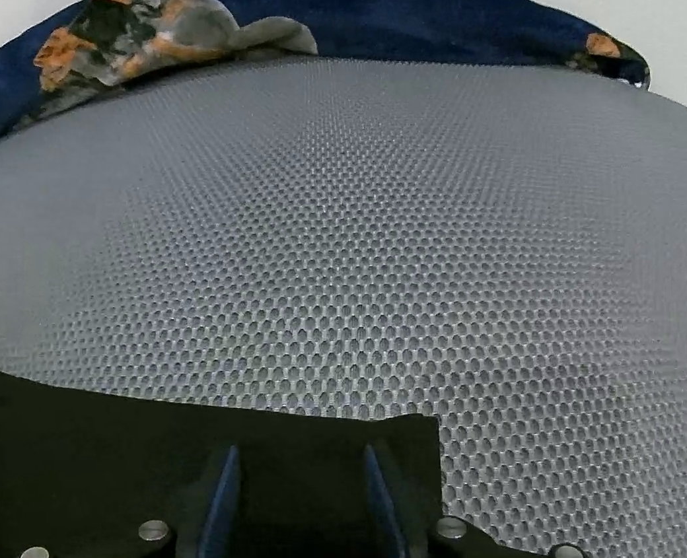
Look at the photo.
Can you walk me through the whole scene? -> A wide grey surface with a honeycomb-like mesh texture fills most of the view. Dark blue fabric with orange and grey flowers lies along the far edge, in front of a pale background. Something flat and black is at the lower left, with the gripper's blue-edged fingers reaching in over it.
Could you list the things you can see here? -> Grey mesh surface, floral fabric, black material, gripper fingers
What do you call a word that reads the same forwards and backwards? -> A palindrome
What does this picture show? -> It shows a gripper over a black, flat piece of material on a grey mesh surface, with blue floral fabric at the far edge.
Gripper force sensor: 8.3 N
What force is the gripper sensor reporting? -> The gripper force sensor reads 8.3 N.
How far from the spot at pixel (184, 67) is the point at (119, 442) in cm? -> 36.6 centimetres
